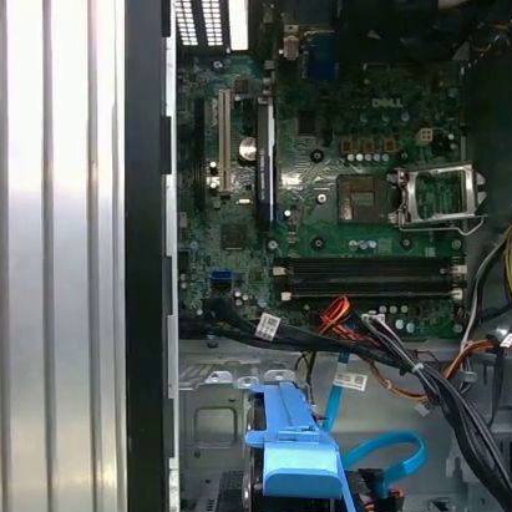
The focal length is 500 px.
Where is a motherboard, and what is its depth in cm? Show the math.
Position in the image: (304, 158)
Edges: (322, 34), (322, 309)
Apparent size = 309 − 34 = 275 px
True size ≈ 22.0 cm
Distance = focal length × true size ÷ apparent size = 500 × 22.0 ÷ 275 = 40.0 cm
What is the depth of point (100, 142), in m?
0.438
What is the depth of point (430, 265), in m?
0.413
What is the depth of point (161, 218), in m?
0.261
